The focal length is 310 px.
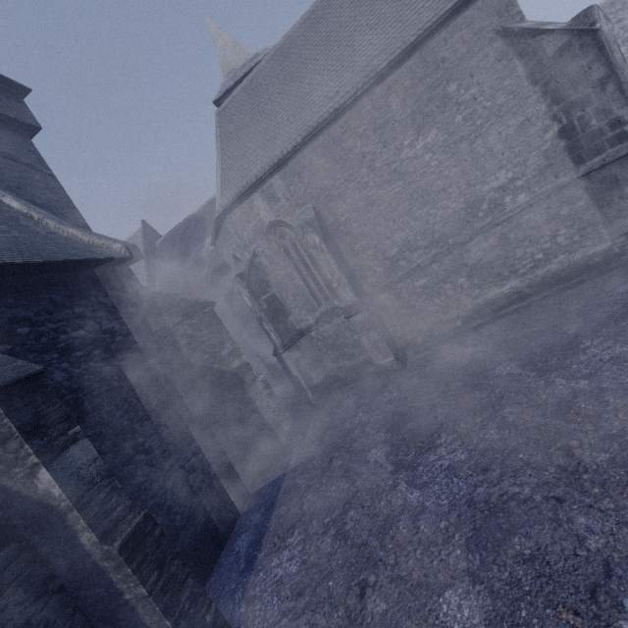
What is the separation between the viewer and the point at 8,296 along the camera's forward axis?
5.64 m

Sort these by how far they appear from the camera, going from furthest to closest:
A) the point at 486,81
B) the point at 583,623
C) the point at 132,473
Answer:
the point at 486,81 > the point at 132,473 > the point at 583,623

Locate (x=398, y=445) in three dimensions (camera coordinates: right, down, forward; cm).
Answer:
(175, 273, 649)

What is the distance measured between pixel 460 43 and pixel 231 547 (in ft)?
43.2

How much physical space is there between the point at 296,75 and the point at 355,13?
8.21 ft

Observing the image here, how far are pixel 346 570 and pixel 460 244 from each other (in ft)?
27.5

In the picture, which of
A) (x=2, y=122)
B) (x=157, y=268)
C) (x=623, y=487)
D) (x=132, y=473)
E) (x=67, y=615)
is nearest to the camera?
(x=623, y=487)

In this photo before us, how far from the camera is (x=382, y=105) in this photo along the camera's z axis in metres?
8.99

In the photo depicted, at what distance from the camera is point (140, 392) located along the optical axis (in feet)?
22.9

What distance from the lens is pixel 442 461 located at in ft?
17.8

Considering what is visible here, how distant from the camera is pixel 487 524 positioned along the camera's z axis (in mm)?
4012

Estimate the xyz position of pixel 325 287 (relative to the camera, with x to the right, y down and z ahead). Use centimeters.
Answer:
(41, -98, 1143)

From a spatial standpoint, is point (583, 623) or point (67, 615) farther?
point (67, 615)

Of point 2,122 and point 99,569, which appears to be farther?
point 2,122

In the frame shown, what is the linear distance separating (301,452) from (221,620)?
4165mm

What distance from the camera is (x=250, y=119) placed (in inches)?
476

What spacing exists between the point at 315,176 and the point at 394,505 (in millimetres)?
9202

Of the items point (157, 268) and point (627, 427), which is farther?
point (157, 268)

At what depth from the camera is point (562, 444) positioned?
442cm

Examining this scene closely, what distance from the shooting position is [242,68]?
17.4 m

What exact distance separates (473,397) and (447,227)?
206 inches

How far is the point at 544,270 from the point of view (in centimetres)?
886

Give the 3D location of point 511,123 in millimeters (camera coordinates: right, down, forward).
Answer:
(5156, -4976, 8188)
